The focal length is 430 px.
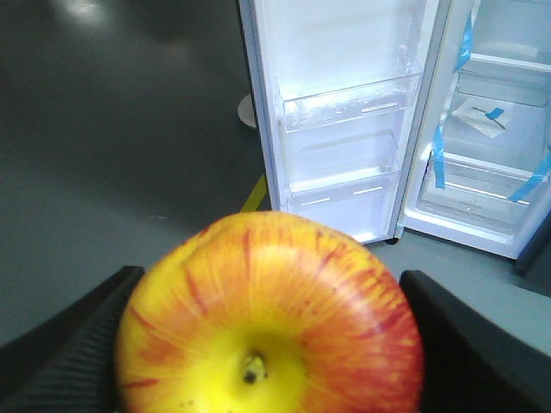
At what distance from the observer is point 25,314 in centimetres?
141.3

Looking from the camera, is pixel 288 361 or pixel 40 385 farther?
pixel 288 361

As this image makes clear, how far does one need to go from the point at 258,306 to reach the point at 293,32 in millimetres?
741

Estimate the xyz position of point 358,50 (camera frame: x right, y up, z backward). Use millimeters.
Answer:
(162, 275, -820)

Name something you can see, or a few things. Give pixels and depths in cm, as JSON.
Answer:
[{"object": "apple", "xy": [270, 301], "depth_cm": 8.8}, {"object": "fridge", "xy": [491, 129], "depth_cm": 121.3}]

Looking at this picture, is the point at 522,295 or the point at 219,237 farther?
the point at 522,295

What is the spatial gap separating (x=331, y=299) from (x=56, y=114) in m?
2.286

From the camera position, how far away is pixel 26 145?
195.6 cm

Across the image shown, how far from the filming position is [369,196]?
1158 millimetres

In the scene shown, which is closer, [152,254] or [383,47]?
[383,47]

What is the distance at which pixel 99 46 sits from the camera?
2430 mm

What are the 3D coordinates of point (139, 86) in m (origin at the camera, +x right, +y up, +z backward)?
(-0.674, 0.537, -2.148)

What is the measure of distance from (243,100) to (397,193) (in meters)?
0.993

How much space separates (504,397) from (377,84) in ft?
2.681

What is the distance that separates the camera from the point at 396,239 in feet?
4.676

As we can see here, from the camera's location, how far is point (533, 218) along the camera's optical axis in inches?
46.23

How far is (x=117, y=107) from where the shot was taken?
2063 mm

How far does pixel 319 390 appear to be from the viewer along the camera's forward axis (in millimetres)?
85
